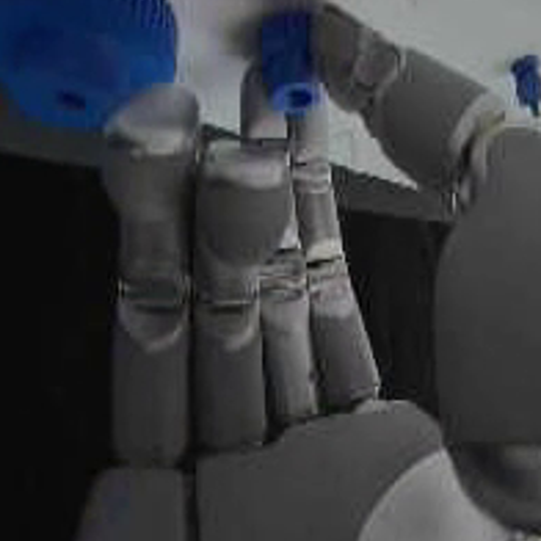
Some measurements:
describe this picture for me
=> a grey humanoid robot hand reaches over a pale surface with a few blue plastic parts on it, including a large ridged round one.
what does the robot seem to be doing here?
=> it seems to be picking up or placing a small blue plastic part.
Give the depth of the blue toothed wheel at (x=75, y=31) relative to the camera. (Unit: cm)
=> 7.4 cm
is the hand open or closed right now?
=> it's partly closed, with the thumb and a finger pinched around something.
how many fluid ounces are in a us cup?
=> 8 fluid ounces
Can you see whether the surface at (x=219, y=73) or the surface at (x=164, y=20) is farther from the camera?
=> the surface at (x=219, y=73)
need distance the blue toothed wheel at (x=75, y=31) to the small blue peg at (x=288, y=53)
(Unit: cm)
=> 5.8 cm
